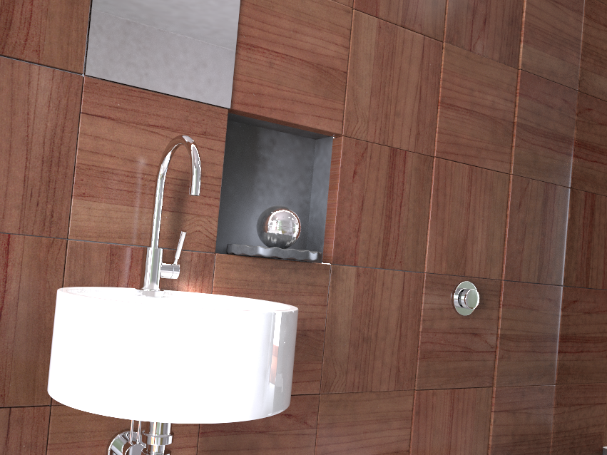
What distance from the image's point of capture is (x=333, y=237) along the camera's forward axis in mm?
1557

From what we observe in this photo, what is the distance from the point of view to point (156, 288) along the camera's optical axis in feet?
4.02

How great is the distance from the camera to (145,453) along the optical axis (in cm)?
111

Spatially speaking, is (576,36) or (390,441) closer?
(390,441)

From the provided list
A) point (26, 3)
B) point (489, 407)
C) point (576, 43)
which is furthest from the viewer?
point (576, 43)

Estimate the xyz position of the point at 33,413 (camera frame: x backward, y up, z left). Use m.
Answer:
(-1.16, -0.35, 0.51)

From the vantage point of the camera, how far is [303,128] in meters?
1.54

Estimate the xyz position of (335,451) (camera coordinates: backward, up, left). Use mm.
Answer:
(-1557, -556, -79)

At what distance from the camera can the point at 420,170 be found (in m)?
1.72

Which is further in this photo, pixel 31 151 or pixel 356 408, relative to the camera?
pixel 356 408

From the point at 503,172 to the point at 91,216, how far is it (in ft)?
4.01

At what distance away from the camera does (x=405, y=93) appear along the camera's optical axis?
1687 millimetres

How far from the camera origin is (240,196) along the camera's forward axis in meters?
1.54

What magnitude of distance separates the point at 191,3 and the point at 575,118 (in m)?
1.36

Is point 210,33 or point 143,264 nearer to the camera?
point 143,264

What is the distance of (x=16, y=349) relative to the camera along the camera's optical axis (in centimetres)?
114

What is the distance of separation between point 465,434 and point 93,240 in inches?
47.2

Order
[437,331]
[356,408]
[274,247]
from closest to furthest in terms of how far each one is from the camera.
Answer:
[274,247] → [356,408] → [437,331]

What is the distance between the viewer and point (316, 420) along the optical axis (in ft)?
5.00

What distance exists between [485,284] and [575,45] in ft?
2.82

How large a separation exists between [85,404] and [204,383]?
179mm

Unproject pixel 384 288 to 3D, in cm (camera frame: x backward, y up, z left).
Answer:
(-165, -16, -21)

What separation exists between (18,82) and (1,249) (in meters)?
0.31
